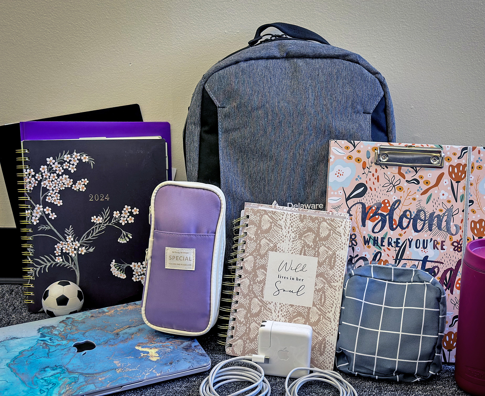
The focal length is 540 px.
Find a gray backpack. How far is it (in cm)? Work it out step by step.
Position in the image: (282, 119)
Edge pixels: (187, 173), (371, 66)
Size in pixels = sqrt((371 - 187)^2 + (173 - 66)^2) = 213 px
Physical size ≈ 31.2 cm
Distance from the camera = focal length * physical size / size in pixels = 540 * 31.2 / 213 = 79.1 cm
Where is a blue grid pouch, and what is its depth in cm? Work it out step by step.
Position in the image: (391, 323)
Edge pixels: (390, 378), (392, 267)
Size in pixels = sqrt((392 - 390)^2 + (378 - 267)^2) = 111 px
Physical size ≈ 14.2 cm
Distance from the camera = focal length * physical size / size in pixels = 540 * 14.2 / 111 = 69.1 cm
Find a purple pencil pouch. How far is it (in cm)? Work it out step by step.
Position in the image: (185, 258)
Edge pixels: (178, 333), (191, 182)
Size in pixels = sqrt((191 - 178)^2 + (333 - 182)^2) = 152 px
Physical size ≈ 20.8 cm
Distance from the camera = focal length * physical size / size in pixels = 540 * 20.8 / 152 = 73.9 cm
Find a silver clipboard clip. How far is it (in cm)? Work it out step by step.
Position in the image: (409, 156)
Edge pixels: (375, 155), (443, 157)
Size in pixels = sqrt((443 - 375)^2 + (157 - 155)^2) = 68 px
Physical size ≈ 9.5 cm
Distance from the camera = focal length * physical size / size in pixels = 540 * 9.5 / 68 = 75.4 cm
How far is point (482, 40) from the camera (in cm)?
87.0
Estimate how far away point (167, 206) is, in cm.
74.7
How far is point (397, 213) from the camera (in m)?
0.756
